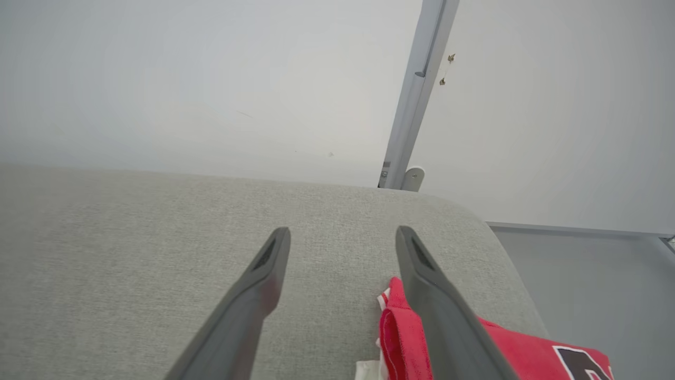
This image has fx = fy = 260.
How far do you reckon the surface at x=159, y=134 is from the spot at x=416, y=95?
434 mm
Looking at this photo, what's the depth of the surface at x=87, y=350?
183 mm
Relative to the camera, is the spot at x=416, y=95 nearer than the surface at x=432, y=318? Yes or no?
no
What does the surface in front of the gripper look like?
It is a flat, light grey surface with a rounded corner and a fabric-like texture.
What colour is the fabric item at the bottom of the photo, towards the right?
It is mainly red, with some white and black.
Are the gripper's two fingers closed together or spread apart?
The two fingers are spread apart, with a gap between their tips.
Tell me if the surface at x=453, y=178 is beyond 1300 mm from the camera. Yes or no?
no
